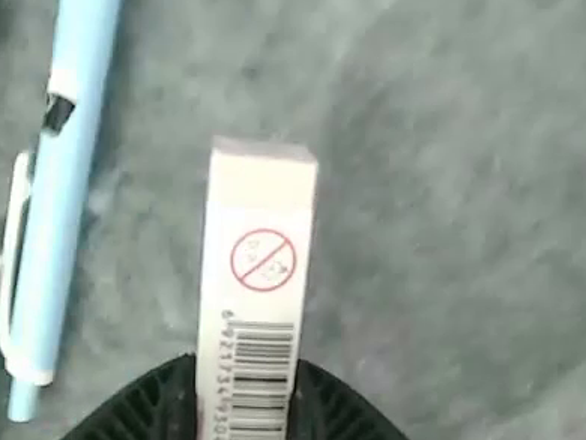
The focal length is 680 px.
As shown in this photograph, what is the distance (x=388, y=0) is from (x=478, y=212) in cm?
4.9

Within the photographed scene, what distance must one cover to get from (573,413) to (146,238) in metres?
0.111

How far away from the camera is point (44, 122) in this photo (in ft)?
0.448

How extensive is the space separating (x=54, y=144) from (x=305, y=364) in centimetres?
6.6

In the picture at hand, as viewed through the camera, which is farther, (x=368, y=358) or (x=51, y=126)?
(x=368, y=358)

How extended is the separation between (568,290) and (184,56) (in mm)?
101

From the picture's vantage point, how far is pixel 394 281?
0.154 m

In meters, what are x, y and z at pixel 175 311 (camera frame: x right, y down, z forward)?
(-0.027, 0.021, 0.152)

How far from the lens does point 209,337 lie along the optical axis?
11.5 centimetres

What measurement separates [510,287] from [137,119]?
3.60 inches

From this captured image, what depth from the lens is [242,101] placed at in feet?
0.476

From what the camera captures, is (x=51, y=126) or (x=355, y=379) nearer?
(x=51, y=126)

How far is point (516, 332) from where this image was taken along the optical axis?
15.9cm

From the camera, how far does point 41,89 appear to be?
0.143m

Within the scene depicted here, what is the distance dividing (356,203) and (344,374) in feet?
0.133

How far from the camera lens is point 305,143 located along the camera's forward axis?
0.147m

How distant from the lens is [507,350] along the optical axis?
0.523 ft

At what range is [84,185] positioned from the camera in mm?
141

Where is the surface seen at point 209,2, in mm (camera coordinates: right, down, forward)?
(-17, -44, 141)

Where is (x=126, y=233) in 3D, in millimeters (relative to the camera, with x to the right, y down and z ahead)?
(-37, 3, 149)
